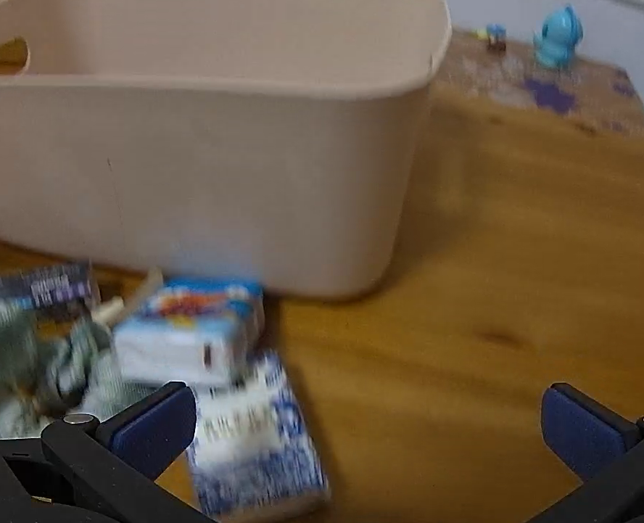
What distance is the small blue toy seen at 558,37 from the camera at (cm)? Roughly 50.0 cm.
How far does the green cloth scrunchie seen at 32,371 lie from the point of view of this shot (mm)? Roughly 198 mm.
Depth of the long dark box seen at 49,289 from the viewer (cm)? Roughly 23.5 cm.
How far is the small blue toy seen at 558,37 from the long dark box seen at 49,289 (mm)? Roughly 525 mm.
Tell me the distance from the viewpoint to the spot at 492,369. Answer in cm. Roughly 23.8 cm.
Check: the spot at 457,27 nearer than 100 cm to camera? Yes.
